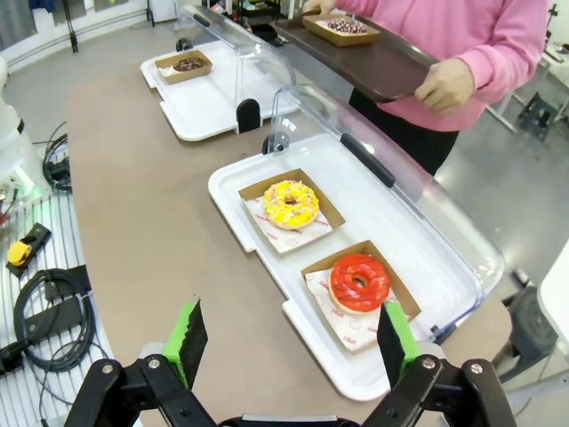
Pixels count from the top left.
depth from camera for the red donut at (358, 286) Roughly 0.456 m from the viewpoint.
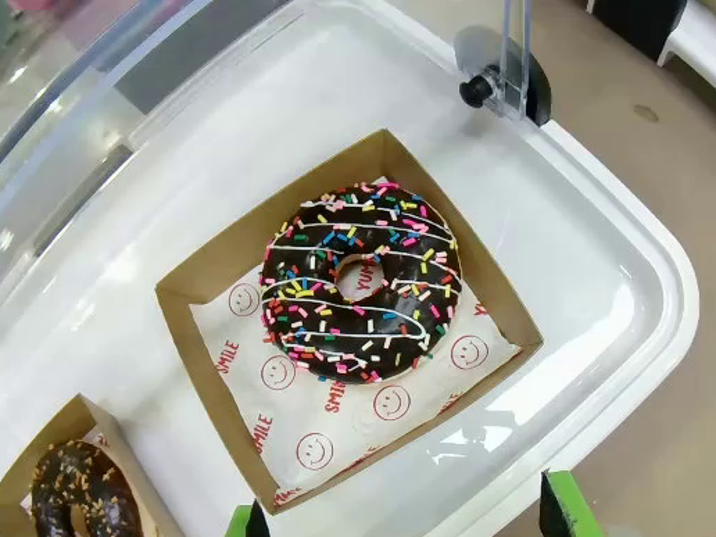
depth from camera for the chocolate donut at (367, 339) Roughly 0.209 m from the viewpoint.
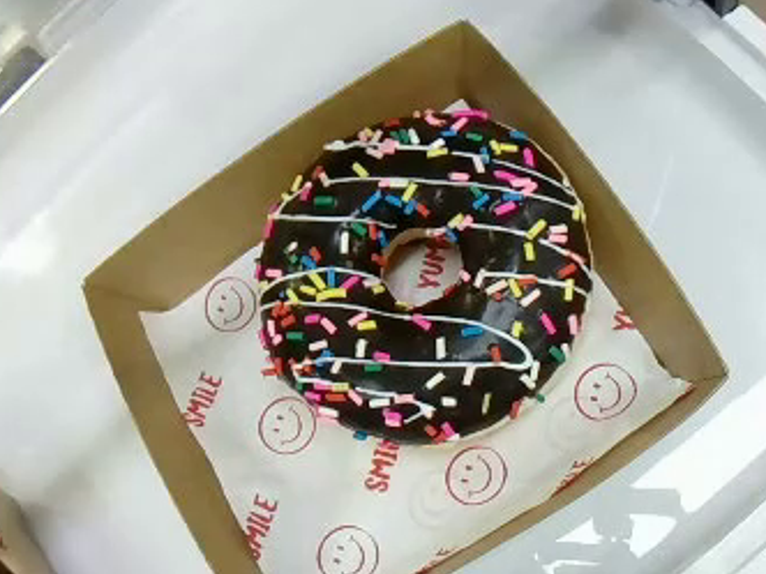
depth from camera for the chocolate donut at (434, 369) Roughly 0.209 m from the viewpoint.
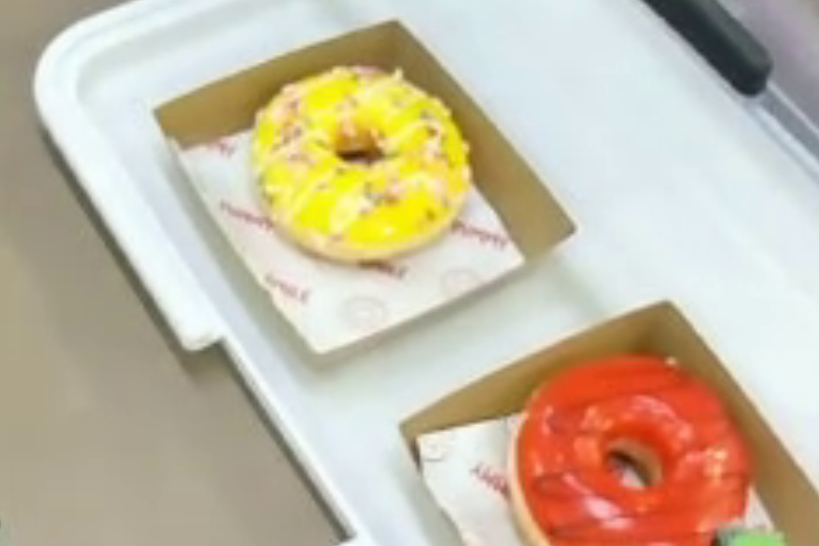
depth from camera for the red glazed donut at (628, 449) Roughly 0.461 m from the viewpoint.
